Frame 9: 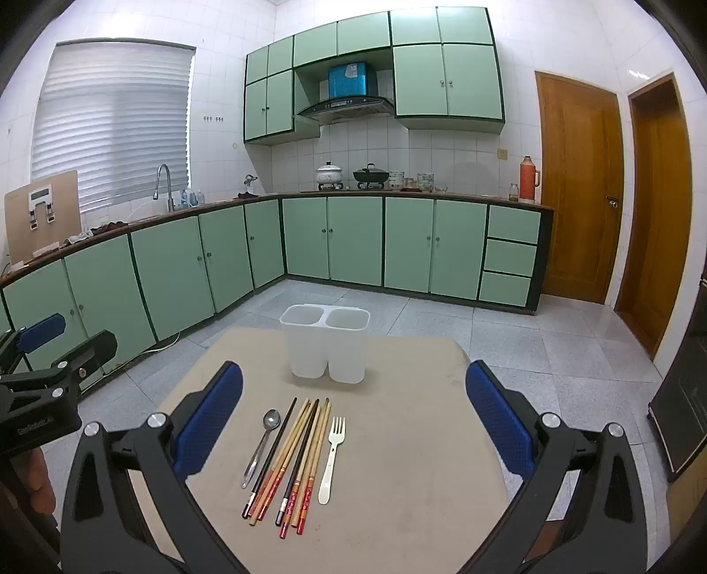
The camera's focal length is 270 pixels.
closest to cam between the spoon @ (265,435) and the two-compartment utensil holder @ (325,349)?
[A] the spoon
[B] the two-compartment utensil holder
[A] the spoon
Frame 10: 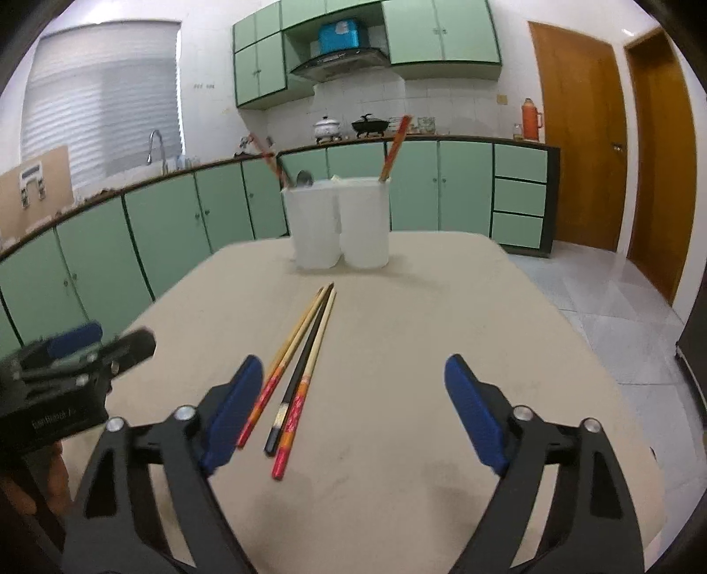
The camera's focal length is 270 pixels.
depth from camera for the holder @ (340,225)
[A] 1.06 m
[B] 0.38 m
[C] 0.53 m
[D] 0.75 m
[B] 0.38 m
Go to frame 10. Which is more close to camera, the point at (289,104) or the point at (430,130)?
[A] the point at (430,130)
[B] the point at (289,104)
[A] the point at (430,130)
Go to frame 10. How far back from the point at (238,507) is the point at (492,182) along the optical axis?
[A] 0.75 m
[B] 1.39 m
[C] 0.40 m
[B] 1.39 m
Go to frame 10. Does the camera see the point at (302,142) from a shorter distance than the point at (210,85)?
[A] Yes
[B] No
[B] No
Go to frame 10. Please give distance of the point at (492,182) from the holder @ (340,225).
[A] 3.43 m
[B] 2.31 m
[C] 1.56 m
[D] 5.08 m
[C] 1.56 m
